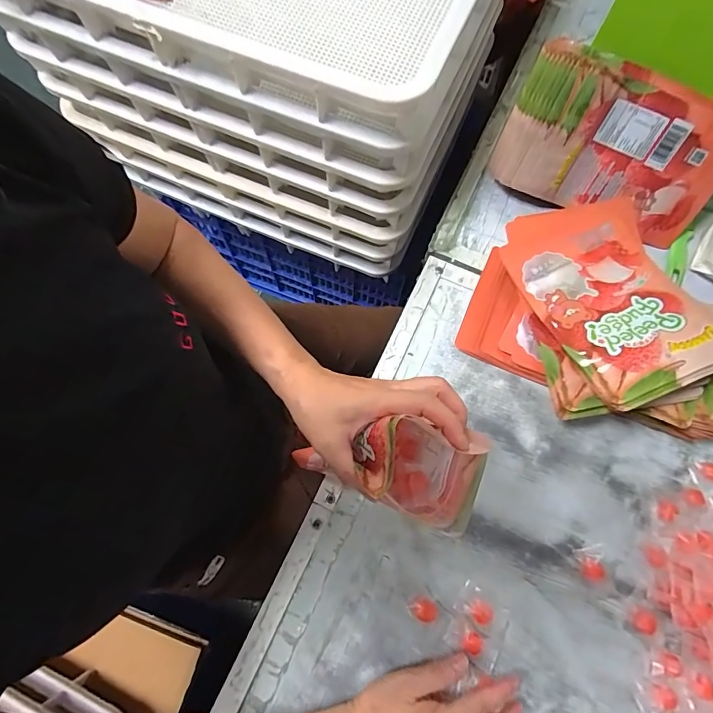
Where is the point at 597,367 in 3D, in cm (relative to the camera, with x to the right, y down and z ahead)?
(25.9, 1.2, 46.0)

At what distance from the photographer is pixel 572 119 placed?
531 mm

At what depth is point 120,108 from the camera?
0.631 m

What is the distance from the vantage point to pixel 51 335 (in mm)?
380

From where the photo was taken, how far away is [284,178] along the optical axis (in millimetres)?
621

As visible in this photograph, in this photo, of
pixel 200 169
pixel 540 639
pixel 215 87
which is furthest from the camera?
pixel 200 169

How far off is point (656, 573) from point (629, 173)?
1.595ft

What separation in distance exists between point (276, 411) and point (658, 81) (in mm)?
612

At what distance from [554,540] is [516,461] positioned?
0.093 meters

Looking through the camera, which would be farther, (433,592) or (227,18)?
(227,18)

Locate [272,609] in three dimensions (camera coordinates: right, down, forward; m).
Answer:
(-0.090, 0.269, 0.455)

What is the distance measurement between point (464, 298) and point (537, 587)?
1.153 feet

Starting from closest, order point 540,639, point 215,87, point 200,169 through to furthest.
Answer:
point 540,639 < point 215,87 < point 200,169

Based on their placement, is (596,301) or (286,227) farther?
(286,227)

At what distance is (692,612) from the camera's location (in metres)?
0.429

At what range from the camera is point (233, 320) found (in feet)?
1.289

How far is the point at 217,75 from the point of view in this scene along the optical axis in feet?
1.679

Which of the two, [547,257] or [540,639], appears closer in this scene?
[540,639]

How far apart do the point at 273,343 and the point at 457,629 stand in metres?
0.356

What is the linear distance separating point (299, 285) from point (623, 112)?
759mm

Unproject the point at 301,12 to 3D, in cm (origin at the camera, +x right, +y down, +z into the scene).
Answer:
(-6.8, -42.8, 53.2)

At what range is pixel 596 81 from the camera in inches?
19.83

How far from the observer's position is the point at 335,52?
50.5 centimetres
